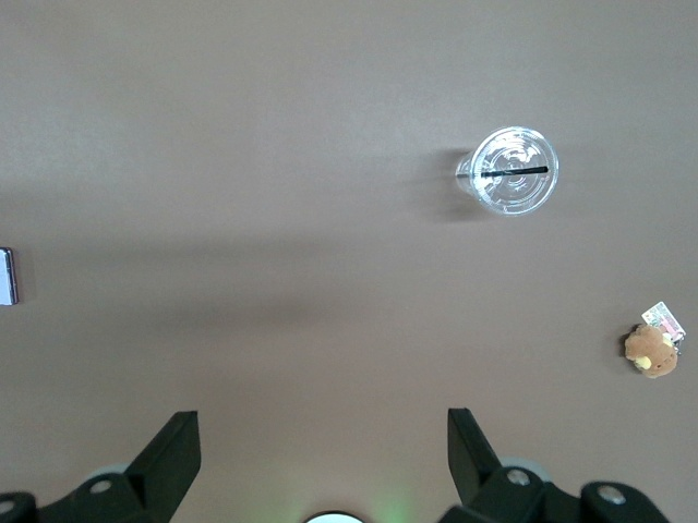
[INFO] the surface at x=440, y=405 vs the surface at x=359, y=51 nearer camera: the surface at x=359, y=51
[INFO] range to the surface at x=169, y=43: 57.0 cm
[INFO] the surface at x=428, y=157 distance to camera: 59.9 cm
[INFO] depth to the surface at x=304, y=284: 63.7 cm
